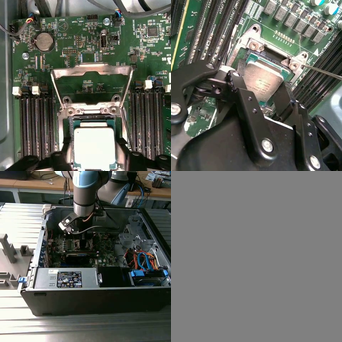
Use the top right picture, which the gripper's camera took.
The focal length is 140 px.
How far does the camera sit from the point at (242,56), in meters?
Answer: Close to 0.142 meters.
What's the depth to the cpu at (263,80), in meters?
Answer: 0.146 meters, roughly.
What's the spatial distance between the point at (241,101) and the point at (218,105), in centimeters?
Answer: Roughly 3.2 centimeters.
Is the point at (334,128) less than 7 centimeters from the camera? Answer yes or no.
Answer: no
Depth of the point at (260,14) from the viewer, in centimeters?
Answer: About 12.2 centimeters from the camera.
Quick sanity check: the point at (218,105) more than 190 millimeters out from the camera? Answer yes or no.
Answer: no
